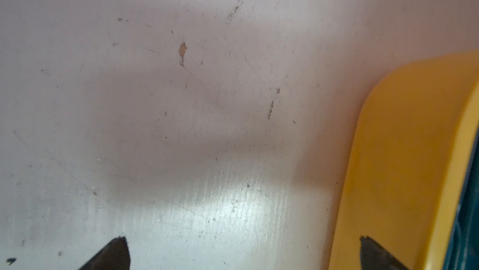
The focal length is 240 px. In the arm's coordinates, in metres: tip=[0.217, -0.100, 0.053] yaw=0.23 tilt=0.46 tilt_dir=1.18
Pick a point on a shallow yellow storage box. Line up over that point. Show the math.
Shallow yellow storage box: at (422, 111)
Where the gripper would land: (219, 204)
Error right in the image ≈ 0.073 m
Error up in the image ≈ 0.052 m
Image right, in the arm's axes = (cos(yaw), sin(yaw)) = (cos(0.23), sin(0.23)) = (0.974, 0.228)
Image up, in the arm's axes = (-sin(yaw), cos(yaw)) = (-0.228, 0.974)
Move = error right · image right + error up · image up = 0.073 · (0.974, 0.228) + 0.052 · (-0.228, 0.974) = (0.059, 0.067) m
New position = tip + move = (0.217, -0.100) + (0.059, 0.067) = (0.276, -0.033) m
Distance to move = √(0.059² + 0.067²) = 0.089 m
Lined up before moving (within 0.02 m)? 0.089 ≥ 0.02, so no
